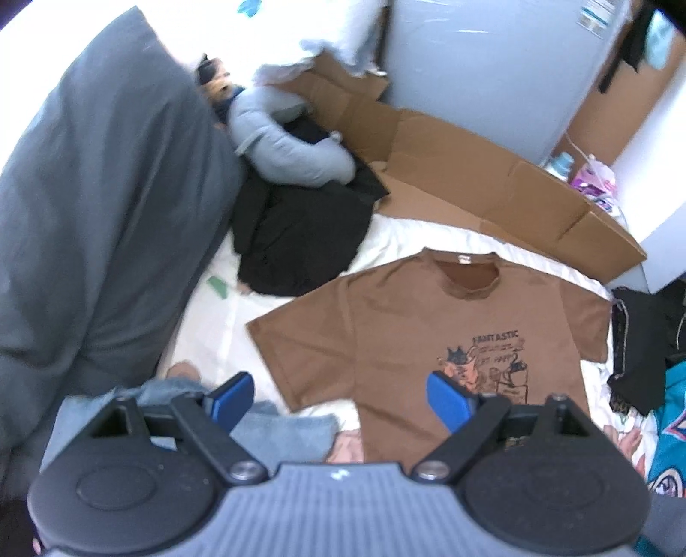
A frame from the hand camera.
does the spot at pixel (134,365) sit closer to the lens than the brown T-shirt at (428,325) does
(yes/no)

Yes.

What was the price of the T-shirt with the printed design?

The photo cannot show its price.

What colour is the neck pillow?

The neck pillow is grey.

ok so the large dark grey pillow at (99,214) and the grey neck pillow at (291,158), which one is further away from the camera in this shot

The grey neck pillow.

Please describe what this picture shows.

The picture shows a robot gripper with blue-tipped fingers above a pale sheet on which a printed brown T-shirt is spread out, surrounded by other garments, pillows and a piece of cardboard.

What distance separates the crumpled blue-grey garment at (279,428) from the camera? Roughly is fine.

About 43 centimetres.

What's the range from the camera to the black garment at (296,239)? Roughly is fine.

About 57 centimetres.

